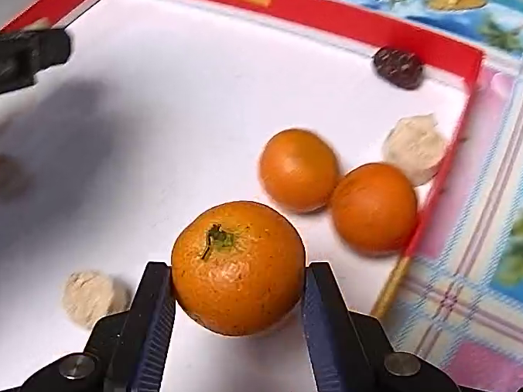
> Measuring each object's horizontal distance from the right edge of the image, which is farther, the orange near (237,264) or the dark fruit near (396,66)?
The orange.
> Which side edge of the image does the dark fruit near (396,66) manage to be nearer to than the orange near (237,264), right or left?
Right.
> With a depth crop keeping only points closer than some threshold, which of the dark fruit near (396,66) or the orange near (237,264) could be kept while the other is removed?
The orange.
